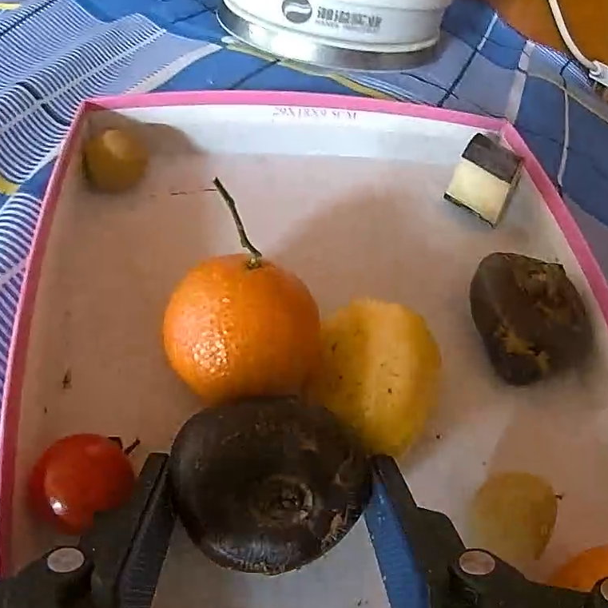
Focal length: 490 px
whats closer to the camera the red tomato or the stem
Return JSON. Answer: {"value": "red tomato"}
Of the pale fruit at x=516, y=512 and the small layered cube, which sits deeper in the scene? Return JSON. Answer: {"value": "small layered cube"}
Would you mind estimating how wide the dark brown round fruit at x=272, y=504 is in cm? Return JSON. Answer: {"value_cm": 4.4}
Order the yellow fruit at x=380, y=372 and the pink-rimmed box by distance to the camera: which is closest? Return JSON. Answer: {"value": "yellow fruit"}
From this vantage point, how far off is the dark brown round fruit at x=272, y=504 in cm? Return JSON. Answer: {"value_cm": 10.1}
